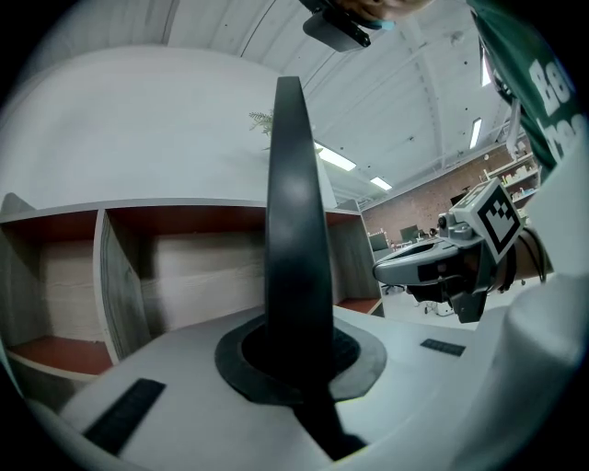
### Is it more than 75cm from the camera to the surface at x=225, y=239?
Nope.

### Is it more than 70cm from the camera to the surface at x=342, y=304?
Nope.

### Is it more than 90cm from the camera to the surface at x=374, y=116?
Yep.

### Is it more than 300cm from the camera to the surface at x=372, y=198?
Yep.

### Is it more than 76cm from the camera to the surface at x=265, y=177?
Nope.

